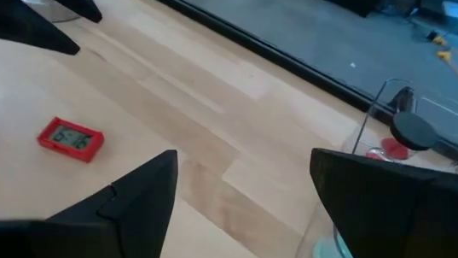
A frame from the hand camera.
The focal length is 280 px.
The side-to-side move that centers the gripper on the small red clock @ (66, 137) is 19.0 cm to the left.
The along-axis distance from the fingertips to the small red clock @ (66, 137) works out to 19.2 cm.
